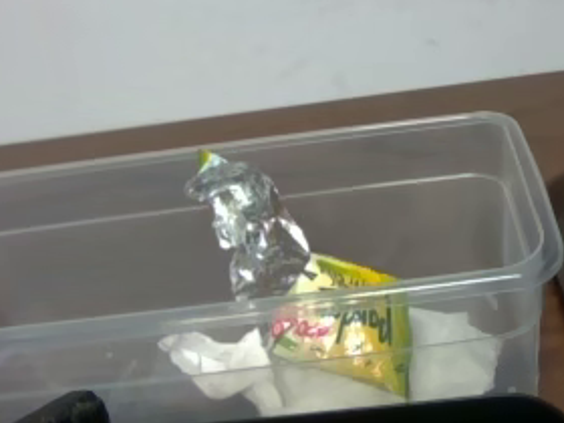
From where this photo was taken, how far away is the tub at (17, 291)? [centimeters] I'd say 41.6 cm.
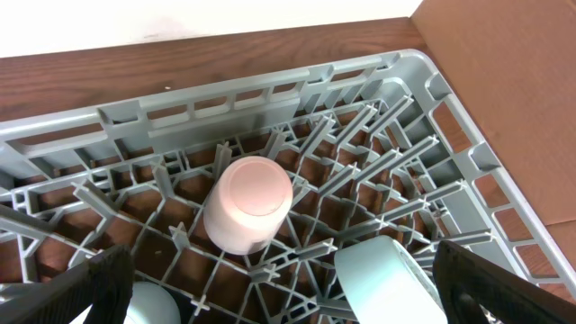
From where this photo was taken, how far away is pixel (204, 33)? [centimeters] I'd say 40.3 cm.
